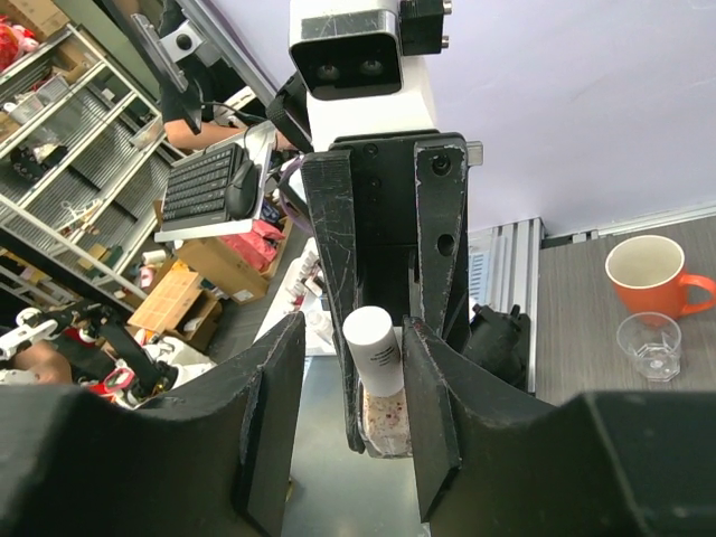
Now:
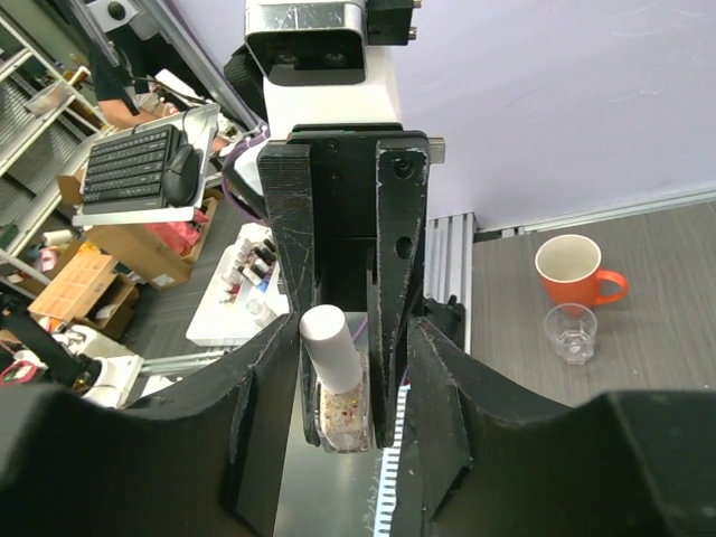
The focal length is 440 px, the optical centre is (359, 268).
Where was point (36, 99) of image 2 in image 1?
[139, 134]
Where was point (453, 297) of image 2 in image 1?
[516, 306]
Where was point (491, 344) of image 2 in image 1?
[559, 357]
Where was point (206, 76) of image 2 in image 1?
[265, 96]
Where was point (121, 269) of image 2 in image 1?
[206, 284]
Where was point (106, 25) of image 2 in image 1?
[175, 55]
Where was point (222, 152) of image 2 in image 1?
[282, 168]
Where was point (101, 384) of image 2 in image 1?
hidden
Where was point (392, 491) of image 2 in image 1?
hidden
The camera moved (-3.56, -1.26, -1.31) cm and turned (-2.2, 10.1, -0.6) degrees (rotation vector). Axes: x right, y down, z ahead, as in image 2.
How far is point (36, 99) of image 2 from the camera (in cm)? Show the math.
Same point in image 1: (139, 134)
Lens distortion: small
With the camera's turn undone = (139, 134) rotated by (2.2, -10.1, 0.6) degrees = (29, 95)
Shift in x = 29 - 36 = -7 px, too small to triangulate
Depth by eye ~ 328.7 cm
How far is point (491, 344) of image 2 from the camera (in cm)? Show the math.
Same point in image 1: (559, 357)
Lens distortion: small
With the camera's turn undone = (559, 357) rotated by (2.2, -10.1, 0.6) degrees = (470, 336)
Shift in x = 470 - 491 = -21 px
Pixels from centre = 470 - 359 = 111 px
Depth = (focal length * move right - pixels from centre * move ahead) / shift = (440 * (-3.56) - 111 * (-1.31)) / (-21) = (-1566.4 - (-145.41)) / (-21) = -1420.99 / (-21) = 67.7 cm
